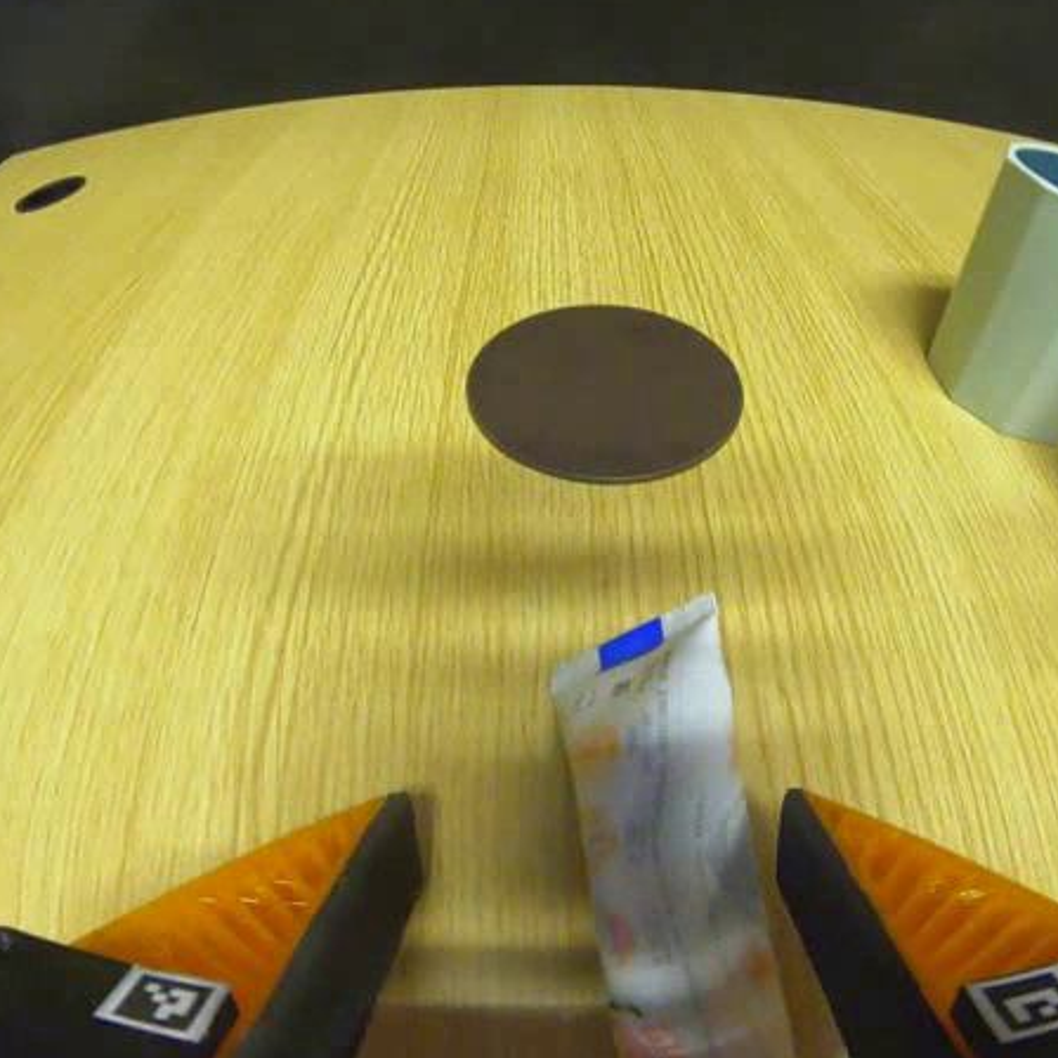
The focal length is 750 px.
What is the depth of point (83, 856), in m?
0.138
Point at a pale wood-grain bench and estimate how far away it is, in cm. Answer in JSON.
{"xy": [76, 527], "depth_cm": 20.4}
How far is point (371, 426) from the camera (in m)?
0.241
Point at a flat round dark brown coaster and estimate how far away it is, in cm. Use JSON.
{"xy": [605, 393], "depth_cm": 25.5}
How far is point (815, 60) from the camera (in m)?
0.454
